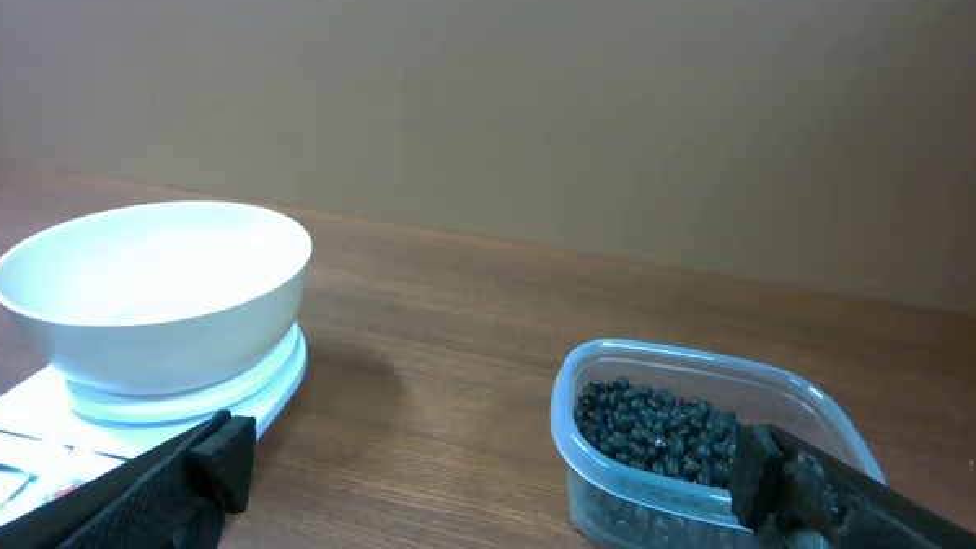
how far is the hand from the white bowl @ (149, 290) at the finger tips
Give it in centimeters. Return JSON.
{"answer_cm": 37.7}
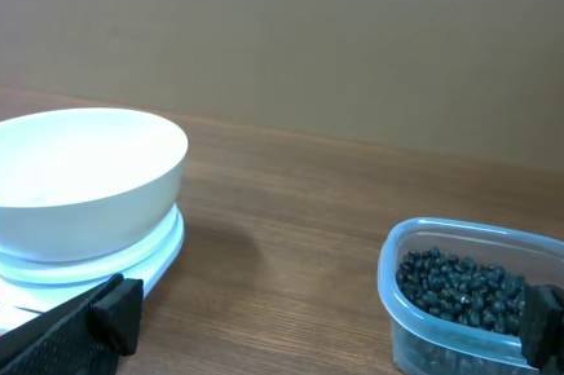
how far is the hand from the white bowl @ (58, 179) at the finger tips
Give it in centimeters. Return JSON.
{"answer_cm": 37.7}
